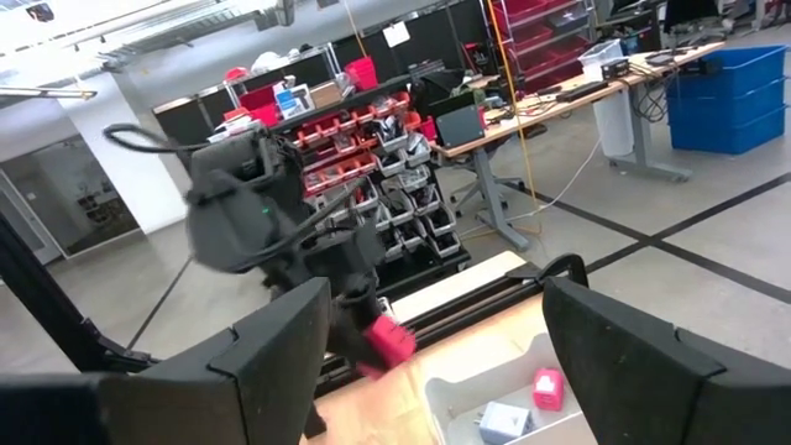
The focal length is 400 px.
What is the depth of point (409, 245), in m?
2.360
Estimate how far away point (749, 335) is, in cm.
146.2
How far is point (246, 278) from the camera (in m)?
3.495
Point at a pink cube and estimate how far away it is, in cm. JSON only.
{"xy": [548, 383], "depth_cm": 52.0}
